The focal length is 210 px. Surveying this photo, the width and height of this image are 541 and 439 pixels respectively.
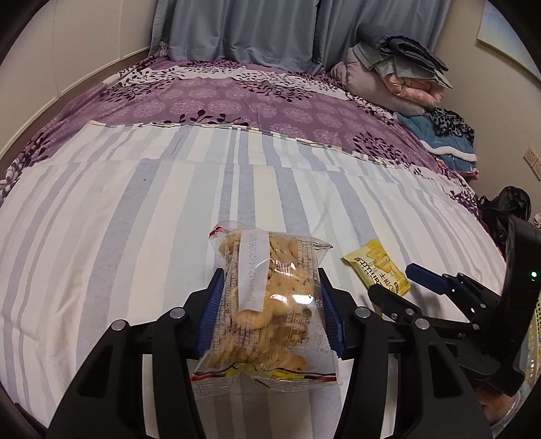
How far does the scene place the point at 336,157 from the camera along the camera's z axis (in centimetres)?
46.2

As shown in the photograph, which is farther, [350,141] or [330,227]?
[350,141]

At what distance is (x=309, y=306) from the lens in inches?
3.79

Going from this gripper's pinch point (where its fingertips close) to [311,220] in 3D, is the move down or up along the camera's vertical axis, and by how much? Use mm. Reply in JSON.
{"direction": "up", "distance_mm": 36}

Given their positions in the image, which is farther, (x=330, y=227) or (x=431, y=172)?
(x=431, y=172)

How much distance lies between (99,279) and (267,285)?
0.16 m

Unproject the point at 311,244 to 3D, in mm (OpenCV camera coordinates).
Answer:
(25, 13, 119)

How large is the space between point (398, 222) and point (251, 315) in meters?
0.27

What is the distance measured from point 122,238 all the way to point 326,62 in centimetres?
137.1

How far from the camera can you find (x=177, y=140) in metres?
0.37

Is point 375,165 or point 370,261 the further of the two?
point 375,165

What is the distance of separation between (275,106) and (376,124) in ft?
1.60

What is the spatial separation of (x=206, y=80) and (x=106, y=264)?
2.567 ft

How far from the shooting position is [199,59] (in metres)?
0.85

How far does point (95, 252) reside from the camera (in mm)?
150

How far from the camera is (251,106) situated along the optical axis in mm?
554

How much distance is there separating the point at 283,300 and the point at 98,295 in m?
0.16

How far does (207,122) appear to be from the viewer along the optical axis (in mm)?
457

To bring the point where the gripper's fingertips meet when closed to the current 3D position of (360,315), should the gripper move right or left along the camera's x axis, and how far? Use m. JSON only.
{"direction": "right", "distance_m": 0.038}

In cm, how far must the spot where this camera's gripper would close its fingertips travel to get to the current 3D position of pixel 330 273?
8.5

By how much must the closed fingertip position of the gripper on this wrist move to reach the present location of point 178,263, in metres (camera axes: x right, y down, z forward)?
(-0.078, 0.002, 0.037)

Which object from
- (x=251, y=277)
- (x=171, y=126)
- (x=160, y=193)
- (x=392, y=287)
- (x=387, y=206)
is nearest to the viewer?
(x=251, y=277)

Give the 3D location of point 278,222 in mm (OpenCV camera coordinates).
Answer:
(10, 1, 221)

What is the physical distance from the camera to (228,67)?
0.83 meters

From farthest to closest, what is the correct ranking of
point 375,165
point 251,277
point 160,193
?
1. point 375,165
2. point 160,193
3. point 251,277

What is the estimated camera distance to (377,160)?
0.53 metres

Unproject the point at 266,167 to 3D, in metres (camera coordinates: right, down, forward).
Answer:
(-0.003, -0.077, 0.290)
